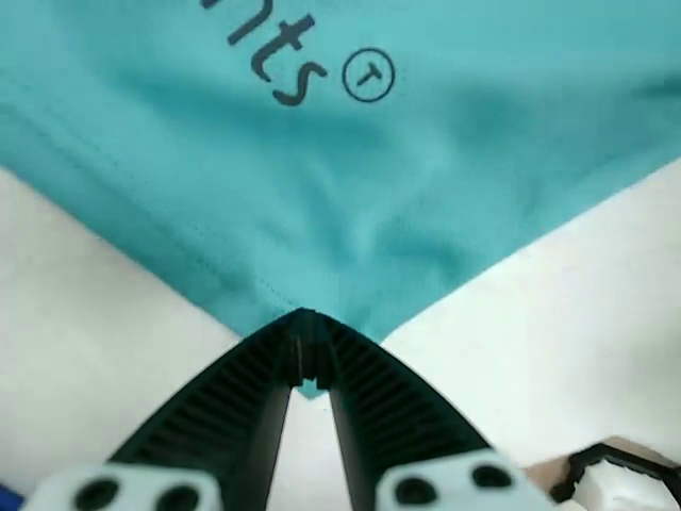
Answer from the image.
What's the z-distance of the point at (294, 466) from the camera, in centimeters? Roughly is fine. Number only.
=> 21
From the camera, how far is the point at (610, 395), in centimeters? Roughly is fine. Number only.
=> 21
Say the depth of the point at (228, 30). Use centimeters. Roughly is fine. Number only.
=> 11
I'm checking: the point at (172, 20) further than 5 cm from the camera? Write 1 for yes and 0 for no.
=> 1
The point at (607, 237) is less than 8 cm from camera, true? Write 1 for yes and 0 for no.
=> 0
